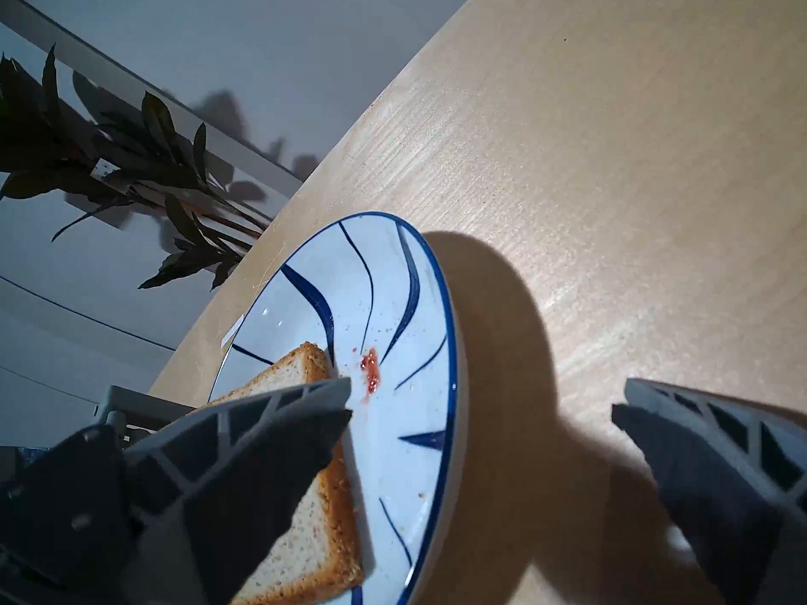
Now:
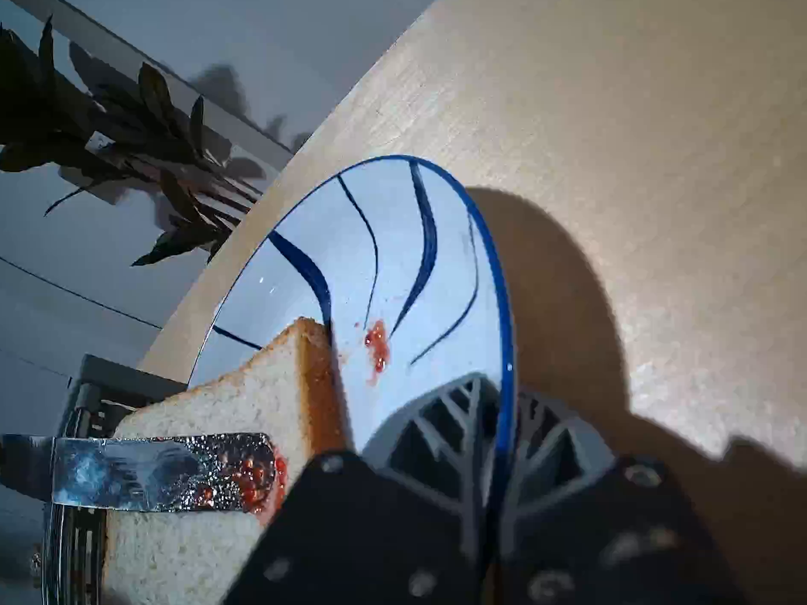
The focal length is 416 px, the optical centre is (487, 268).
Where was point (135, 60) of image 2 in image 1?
[137, 88]
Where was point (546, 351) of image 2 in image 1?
[503, 380]
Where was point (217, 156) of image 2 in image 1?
[220, 180]
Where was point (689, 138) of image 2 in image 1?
[618, 199]
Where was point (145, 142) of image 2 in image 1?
[149, 168]
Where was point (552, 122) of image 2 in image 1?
[513, 178]
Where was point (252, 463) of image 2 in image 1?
hidden
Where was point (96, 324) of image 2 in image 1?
[104, 346]
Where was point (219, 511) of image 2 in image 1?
hidden
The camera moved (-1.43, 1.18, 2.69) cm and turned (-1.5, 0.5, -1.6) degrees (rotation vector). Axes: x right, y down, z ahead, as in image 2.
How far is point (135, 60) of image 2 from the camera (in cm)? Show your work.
Match in image 1: (137, 88)
Lens distortion: too large to triangulate
Depth ≈ 116.1 cm
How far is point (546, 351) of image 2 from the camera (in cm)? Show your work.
Match in image 1: (503, 380)
Lens distortion: small
Corrected for the turn = (503, 380) rotated by (1.5, -0.5, 1.6) degrees = (496, 369)
Parallax in x = 496 - 546 = -50 px
Pixels from centre = 496 - 487 = 9 px
Depth = (focal length × move right - pixels from centre × move ahead) / parallax = (416 × (-1.43) - 9 × 2.69) / (-50) = (-594.88 - 24.21) / (-50) = -619.09 / (-50) = 12.4 cm
